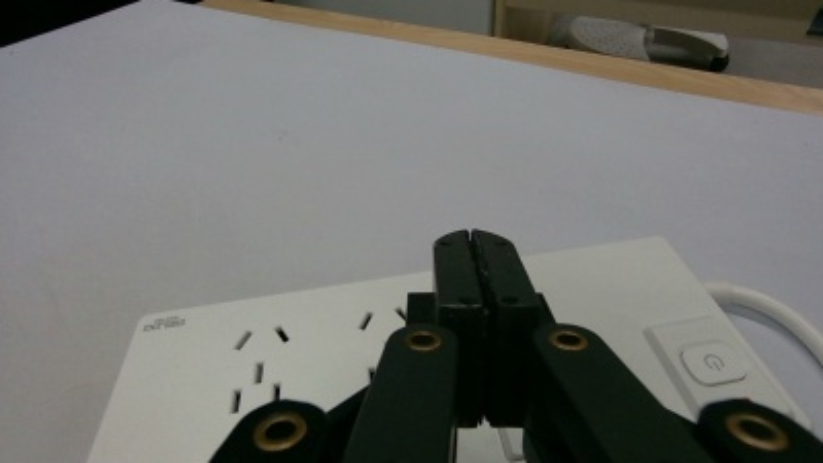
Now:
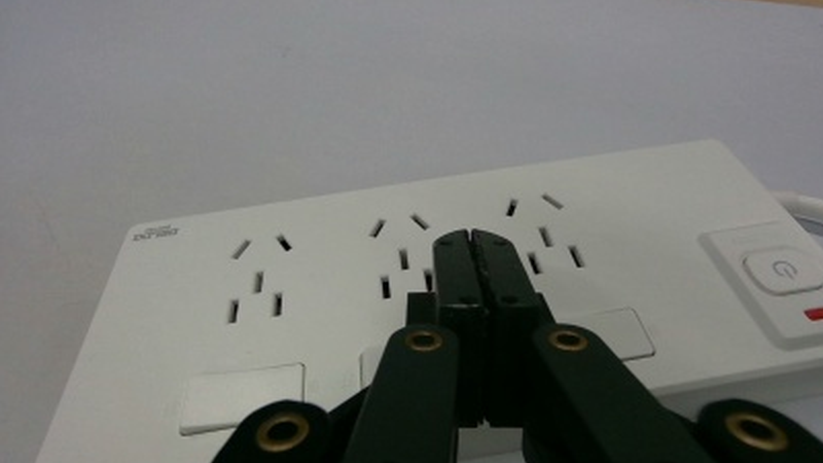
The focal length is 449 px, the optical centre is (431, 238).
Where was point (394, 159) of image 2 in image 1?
[380, 245]
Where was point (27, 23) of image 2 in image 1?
[41, 103]
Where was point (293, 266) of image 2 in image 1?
[290, 357]
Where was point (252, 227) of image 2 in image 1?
[253, 318]
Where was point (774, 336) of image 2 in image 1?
hidden
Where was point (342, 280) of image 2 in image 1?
[334, 371]
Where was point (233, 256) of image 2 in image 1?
[236, 346]
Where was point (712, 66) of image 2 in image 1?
[664, 159]
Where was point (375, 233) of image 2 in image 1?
[363, 326]
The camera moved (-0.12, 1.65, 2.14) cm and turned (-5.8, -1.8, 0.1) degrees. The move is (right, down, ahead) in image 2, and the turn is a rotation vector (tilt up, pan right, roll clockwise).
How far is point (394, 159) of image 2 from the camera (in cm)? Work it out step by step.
In image 1: (380, 245)
Lens distortion: small
Without the rotation = (380, 245) rotated by (5.8, 1.8, -0.1) degrees = (394, 200)
Parallax in y = 200 − 159 = 41 px
Pixels from centre = 200 − 238 = -38 px
Depth = (focal length × move down − pixels from centre × move ahead) / parallax = (449 × 1.65 − (-38) × 2.14) / 41 = (740.85 − (-81.32)) / 41 = 822.17 / 41 = 20.1 cm
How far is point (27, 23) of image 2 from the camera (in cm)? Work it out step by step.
In image 1: (41, 103)
Lens distortion: small
Without the rotation = (41, 103) rotated by (5.8, 1.8, -0.1) degrees = (51, 57)
Parallax in y = 57 − 23 = 34 px
Pixels from centre = 57 − 238 = -181 px
Depth = (focal length × move down − pixels from centre × move ahead) / parallax = (449 × 1.65 − (-181) × 2.14) / 34 = (740.85 − (-387.34)) / 34 = 1128.19 / 34 = 33.2 cm
